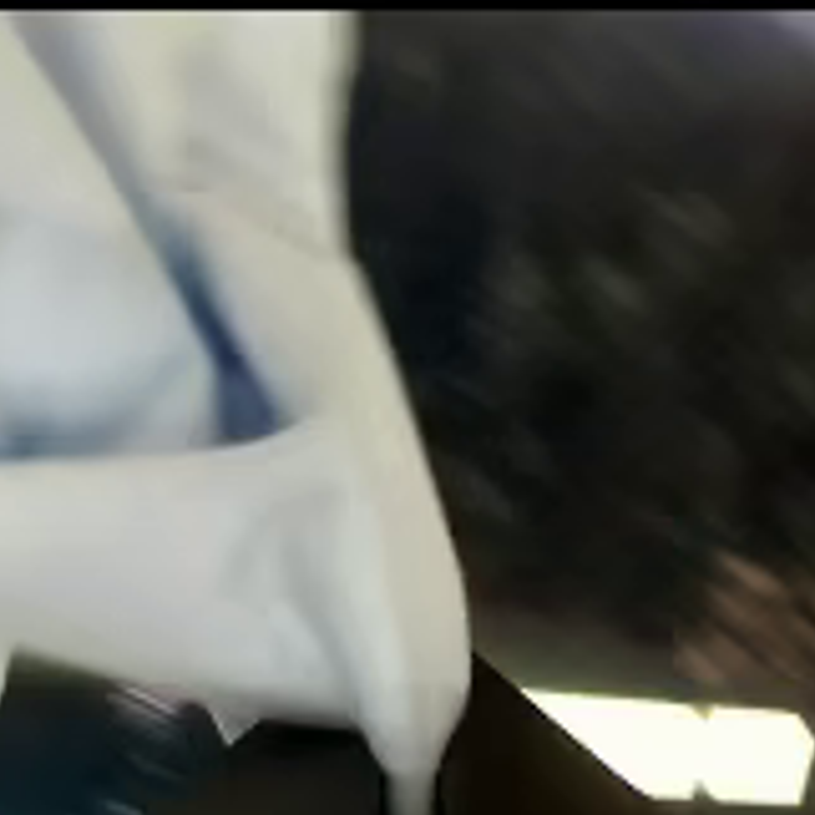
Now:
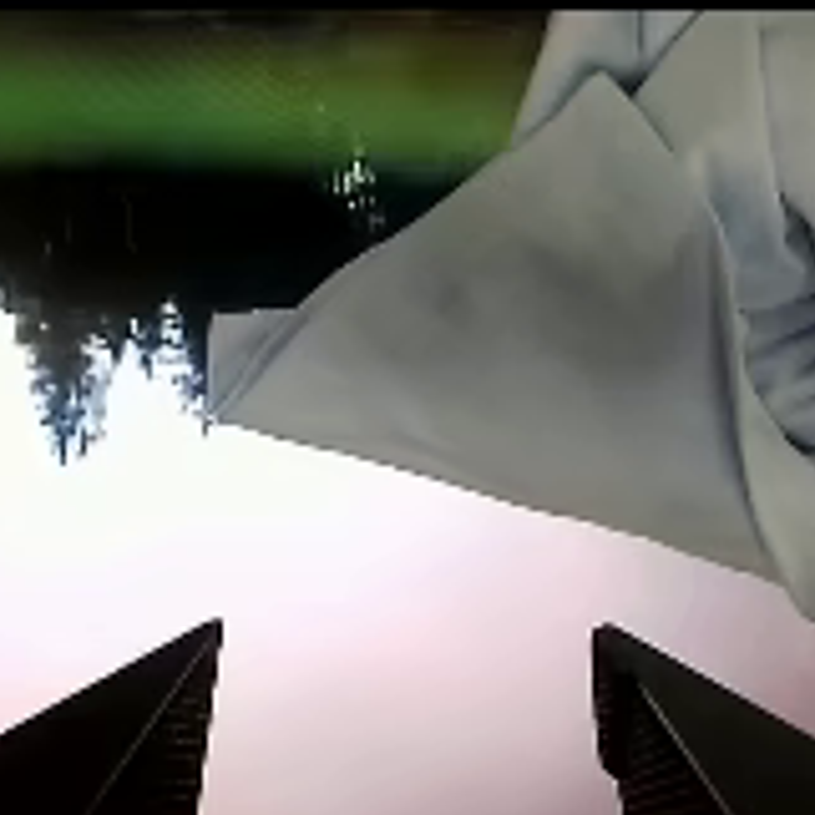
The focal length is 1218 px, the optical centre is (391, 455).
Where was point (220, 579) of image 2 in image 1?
out of view
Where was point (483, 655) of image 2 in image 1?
out of view
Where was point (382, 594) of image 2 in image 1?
out of view
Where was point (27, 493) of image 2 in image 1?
out of view
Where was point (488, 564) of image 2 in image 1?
out of view
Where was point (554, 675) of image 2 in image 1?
out of view
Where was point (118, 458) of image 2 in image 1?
out of view
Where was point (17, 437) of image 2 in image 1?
out of view
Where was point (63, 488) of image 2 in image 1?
out of view
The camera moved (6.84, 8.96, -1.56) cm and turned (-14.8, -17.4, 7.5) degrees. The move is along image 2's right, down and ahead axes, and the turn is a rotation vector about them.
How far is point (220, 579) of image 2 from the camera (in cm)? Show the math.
In image 1: out of view, so can't triangulate
Estimated depth ≈ 40.4 cm
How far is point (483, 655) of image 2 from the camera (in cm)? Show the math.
In image 1: out of view, so can't triangulate
Estimated depth ≈ 43.5 cm
